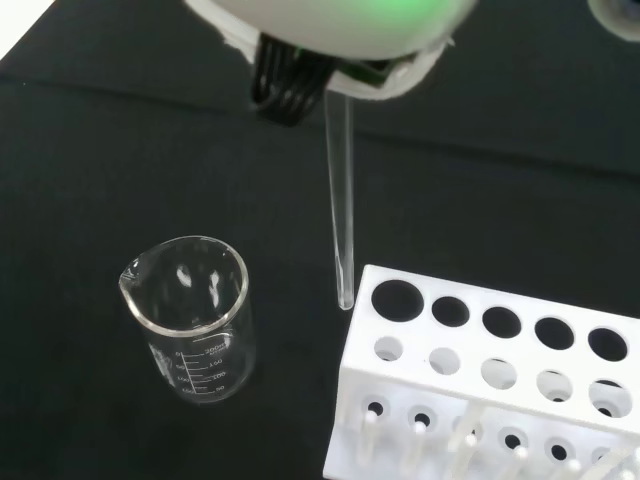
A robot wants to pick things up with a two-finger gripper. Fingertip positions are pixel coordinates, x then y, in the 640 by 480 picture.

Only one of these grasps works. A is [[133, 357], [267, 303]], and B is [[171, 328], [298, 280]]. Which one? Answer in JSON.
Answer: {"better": "A", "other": "blocked"}

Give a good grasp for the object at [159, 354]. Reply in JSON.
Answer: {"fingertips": [[115, 332], [265, 290]]}

